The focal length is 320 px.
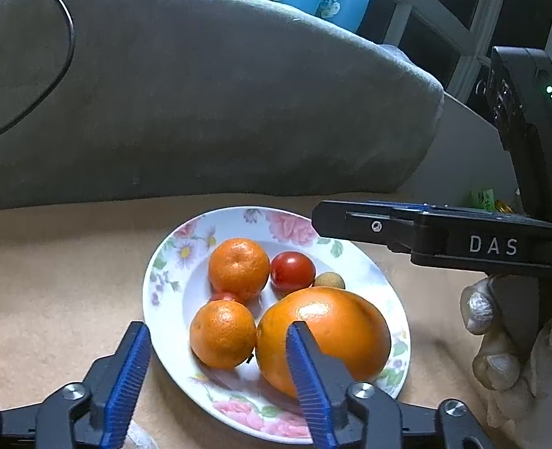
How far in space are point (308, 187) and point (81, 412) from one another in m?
0.335

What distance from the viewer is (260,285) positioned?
20.7 centimetres

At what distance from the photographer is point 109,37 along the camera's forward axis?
17.1 centimetres

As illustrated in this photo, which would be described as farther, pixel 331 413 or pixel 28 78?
pixel 28 78

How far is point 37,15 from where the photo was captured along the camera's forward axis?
5.20 inches

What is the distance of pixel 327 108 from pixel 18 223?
0.975 ft

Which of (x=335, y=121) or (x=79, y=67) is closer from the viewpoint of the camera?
(x=79, y=67)

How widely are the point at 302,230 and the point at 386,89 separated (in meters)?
0.195

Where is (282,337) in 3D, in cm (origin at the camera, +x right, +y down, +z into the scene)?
(0.4, 5.4, 15.1)

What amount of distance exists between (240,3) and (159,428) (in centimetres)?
28.3

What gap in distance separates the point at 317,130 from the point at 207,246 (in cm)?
17.3

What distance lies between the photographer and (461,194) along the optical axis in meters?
0.619

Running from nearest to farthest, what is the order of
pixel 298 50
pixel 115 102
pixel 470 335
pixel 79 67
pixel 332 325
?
1. pixel 332 325
2. pixel 79 67
3. pixel 115 102
4. pixel 298 50
5. pixel 470 335

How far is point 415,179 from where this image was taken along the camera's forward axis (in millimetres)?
481

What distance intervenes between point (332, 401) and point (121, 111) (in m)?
0.230

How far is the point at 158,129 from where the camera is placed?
9.37 inches

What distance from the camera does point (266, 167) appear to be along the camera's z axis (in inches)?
12.73

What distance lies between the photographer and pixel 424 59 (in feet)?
4.573

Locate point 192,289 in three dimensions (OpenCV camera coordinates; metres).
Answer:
(-0.052, 0.041, 0.198)

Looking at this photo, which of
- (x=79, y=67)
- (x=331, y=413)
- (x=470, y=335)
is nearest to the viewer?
(x=331, y=413)

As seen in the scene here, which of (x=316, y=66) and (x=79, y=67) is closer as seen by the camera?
(x=79, y=67)

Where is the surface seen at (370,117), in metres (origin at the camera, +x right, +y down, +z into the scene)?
(0.109, -0.119, 0.341)

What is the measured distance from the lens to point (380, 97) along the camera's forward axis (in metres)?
0.327
